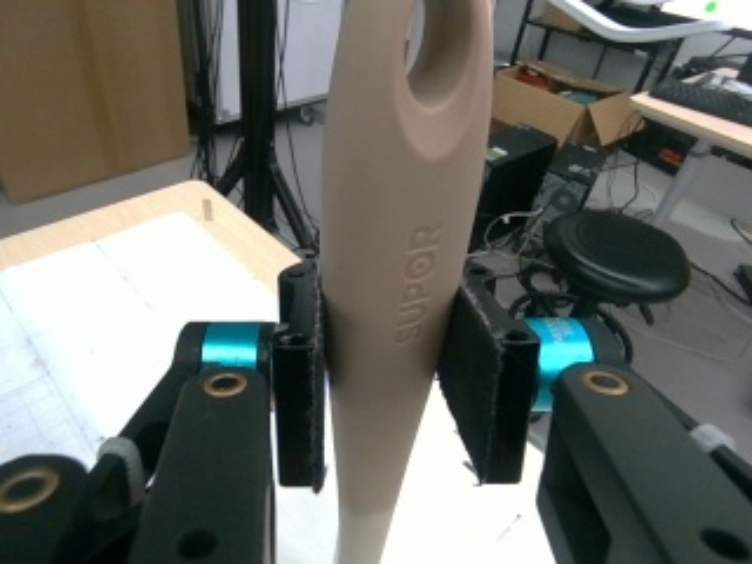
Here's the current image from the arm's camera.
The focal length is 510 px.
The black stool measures 28.6 centimetres across.
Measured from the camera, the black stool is 111.5 centimetres away.
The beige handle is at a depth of 7.9 centimetres.
